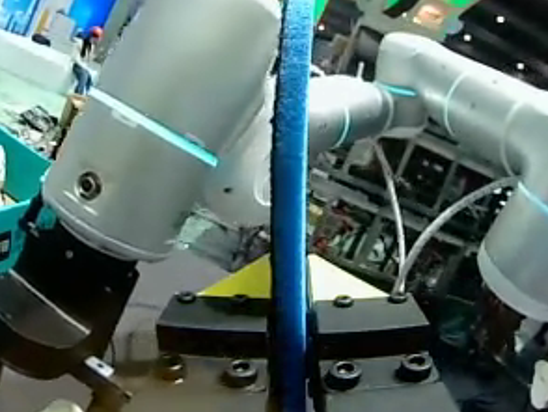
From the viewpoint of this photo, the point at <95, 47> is 5407 mm away.
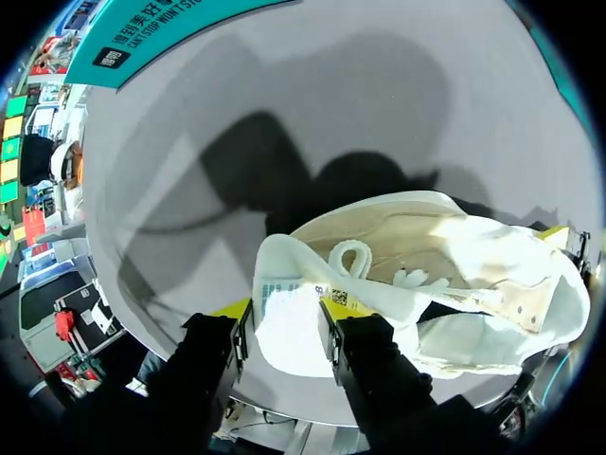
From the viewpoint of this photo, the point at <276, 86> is 140 mm away.
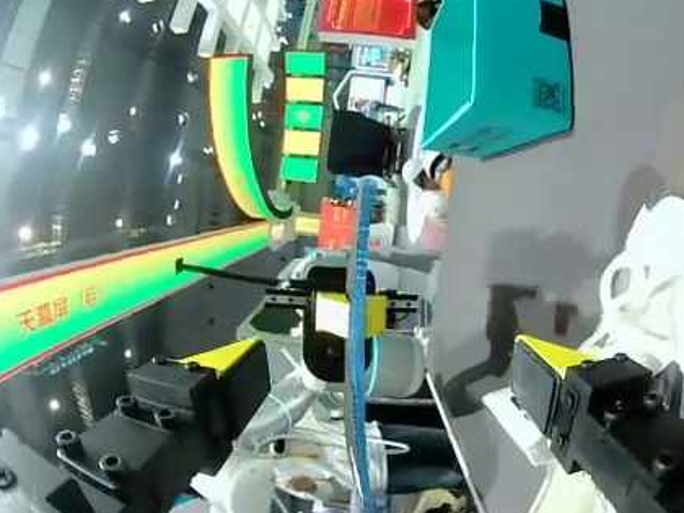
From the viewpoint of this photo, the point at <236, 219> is 8911 mm away.
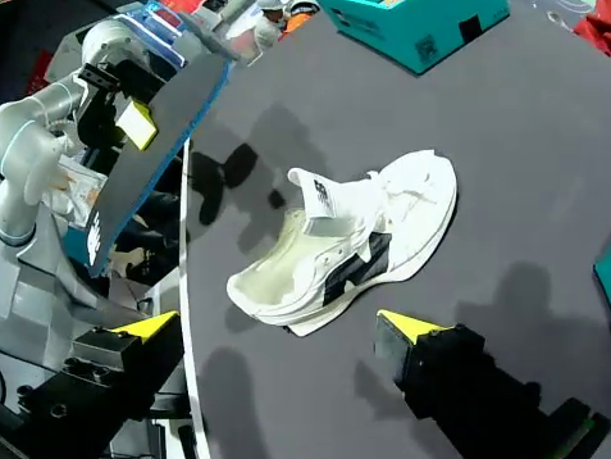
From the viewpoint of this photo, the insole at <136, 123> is 178 mm away.
